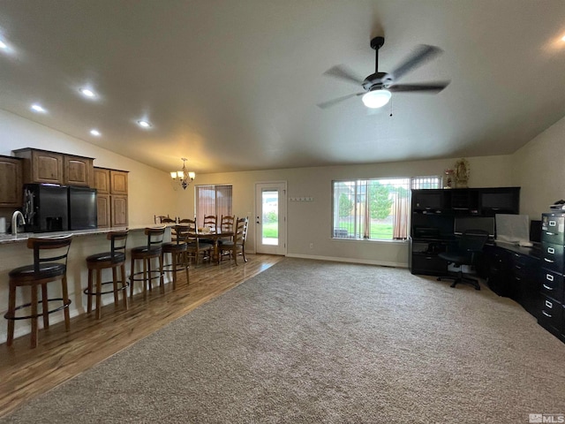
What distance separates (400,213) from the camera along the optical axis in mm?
5375

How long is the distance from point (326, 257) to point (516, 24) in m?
5.01

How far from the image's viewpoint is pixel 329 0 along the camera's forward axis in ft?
6.03

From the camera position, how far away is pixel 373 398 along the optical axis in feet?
5.39

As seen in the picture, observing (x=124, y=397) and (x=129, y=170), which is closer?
(x=124, y=397)

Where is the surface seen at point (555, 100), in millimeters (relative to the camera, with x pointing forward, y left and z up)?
(2900, -3380, 1382)

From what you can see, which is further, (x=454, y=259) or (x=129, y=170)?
(x=129, y=170)

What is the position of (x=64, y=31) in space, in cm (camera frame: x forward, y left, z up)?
(229, 213, 176)

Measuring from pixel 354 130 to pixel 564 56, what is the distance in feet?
7.51

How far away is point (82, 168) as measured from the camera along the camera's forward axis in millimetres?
4945

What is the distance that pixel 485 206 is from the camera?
4.48 m

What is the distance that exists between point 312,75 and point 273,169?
3889 millimetres

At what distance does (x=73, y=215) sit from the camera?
464 cm

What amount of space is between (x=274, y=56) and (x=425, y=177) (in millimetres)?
4332

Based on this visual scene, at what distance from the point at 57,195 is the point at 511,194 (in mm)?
8468

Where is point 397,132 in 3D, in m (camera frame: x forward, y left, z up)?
(3.95, -1.94, 1.35)

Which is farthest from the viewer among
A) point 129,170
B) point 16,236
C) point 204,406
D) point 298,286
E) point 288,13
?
point 129,170

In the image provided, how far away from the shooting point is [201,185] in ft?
24.7

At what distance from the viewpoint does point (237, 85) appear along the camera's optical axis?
296 cm

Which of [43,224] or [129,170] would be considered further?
[129,170]

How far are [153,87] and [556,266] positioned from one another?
17.2 feet

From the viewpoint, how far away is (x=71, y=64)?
2.75 meters

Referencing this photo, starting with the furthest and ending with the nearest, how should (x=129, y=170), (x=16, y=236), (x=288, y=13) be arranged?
(x=129, y=170) → (x=16, y=236) → (x=288, y=13)
